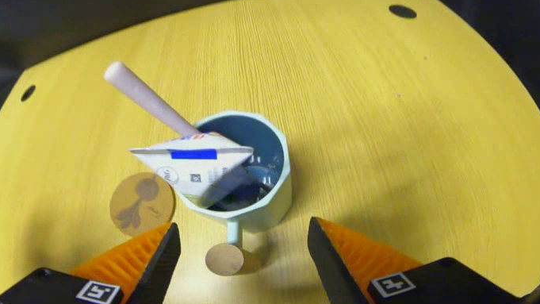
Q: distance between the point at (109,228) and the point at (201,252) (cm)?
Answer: The segment joining the point at (109,228) and the point at (201,252) has a length of 11.2 cm.
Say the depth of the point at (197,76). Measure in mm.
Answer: The z-distance from the camera to the point at (197,76) is 331 mm.
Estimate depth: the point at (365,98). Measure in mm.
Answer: The point at (365,98) has a depth from the camera of 281 mm.
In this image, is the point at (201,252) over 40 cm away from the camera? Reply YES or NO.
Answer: NO
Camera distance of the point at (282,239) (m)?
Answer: Looking through the camera, the point at (282,239) is about 0.220 m away.
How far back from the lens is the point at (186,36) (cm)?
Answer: The point at (186,36) is at a depth of 39.0 cm.
